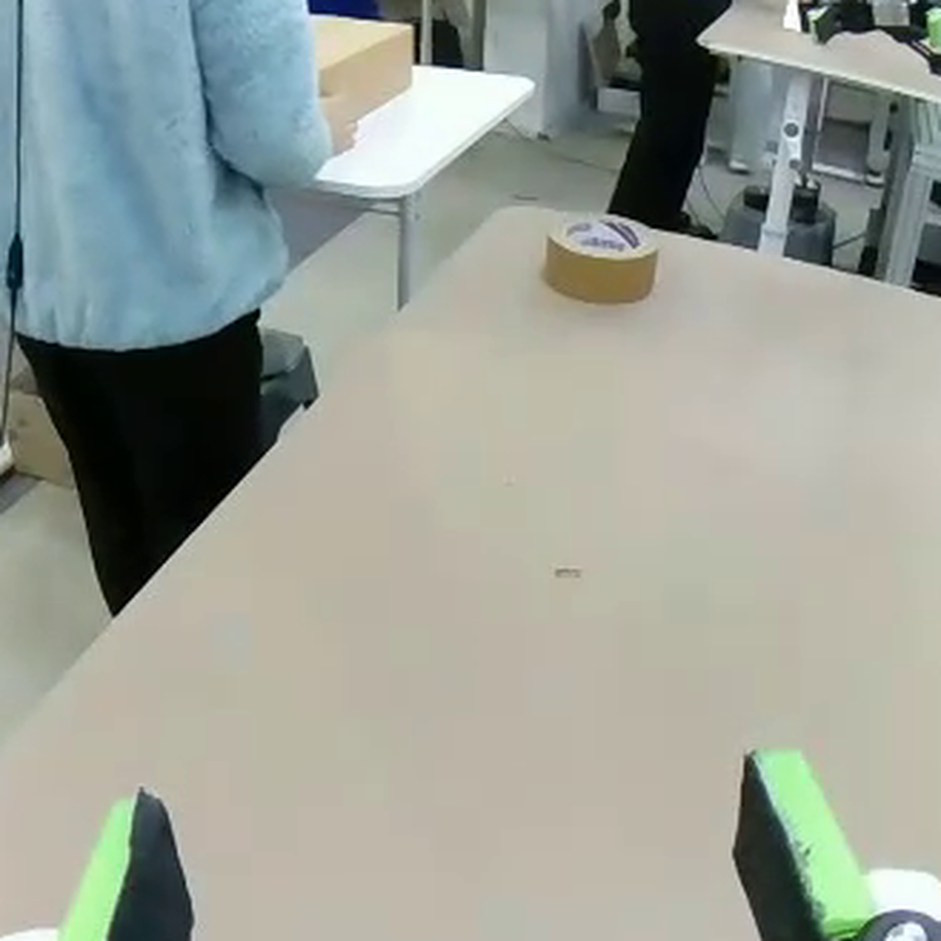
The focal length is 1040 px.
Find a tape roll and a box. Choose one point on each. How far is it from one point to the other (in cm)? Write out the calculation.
Tape roll: at (602, 258), depth ≈ 92.7 cm
Box: at (367, 58), depth ≈ 136.9 cm
Gap in the image plane ≈ 45.6 cm
Depth gap = 136.9 - 92.7 = 44.2 cm
Total distance = sqrt(gap in the image plane^2 + depth gap^2) = sqrt(45.6^2 + 44.2^2) = 63.5 cm
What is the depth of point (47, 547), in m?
2.007
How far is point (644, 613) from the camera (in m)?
0.628
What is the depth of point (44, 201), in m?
0.873
